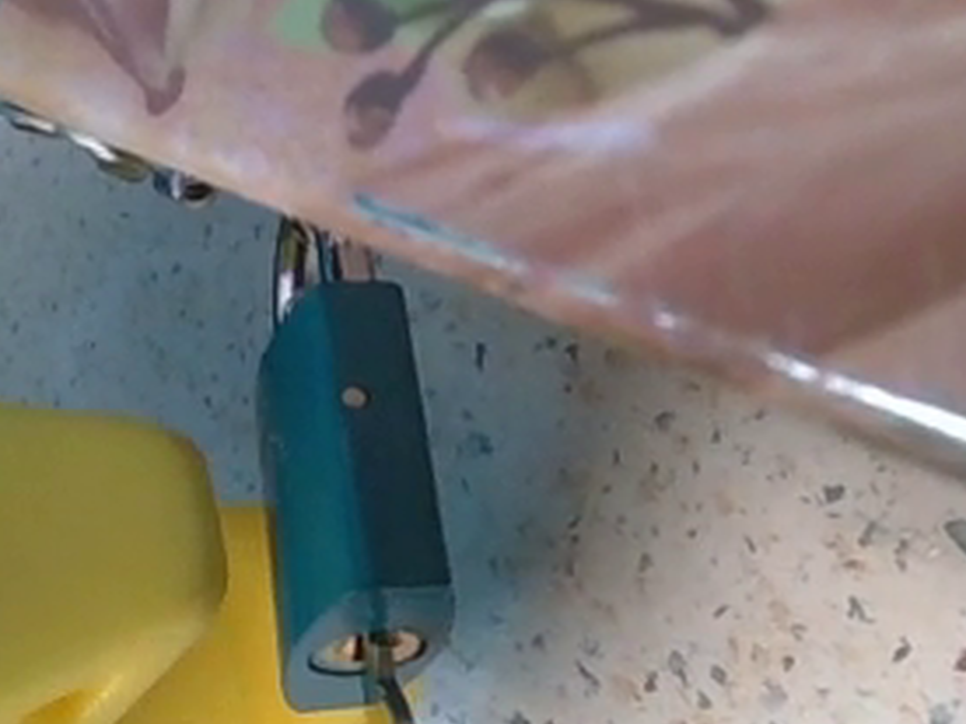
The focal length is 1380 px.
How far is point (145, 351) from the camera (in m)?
0.265
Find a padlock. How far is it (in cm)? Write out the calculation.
Location: (362, 561)
Opposite edges: (262, 469), (430, 454)
Size in the image = √((430 - 262)² + (469 - 454)²) = 169 px
Actual size ≈ 1.2 cm
Distance = focal length × actual size / size in the image = 1380 × 1.2 / 169 = 9.8 cm
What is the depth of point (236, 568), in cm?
12.6
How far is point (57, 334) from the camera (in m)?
0.299
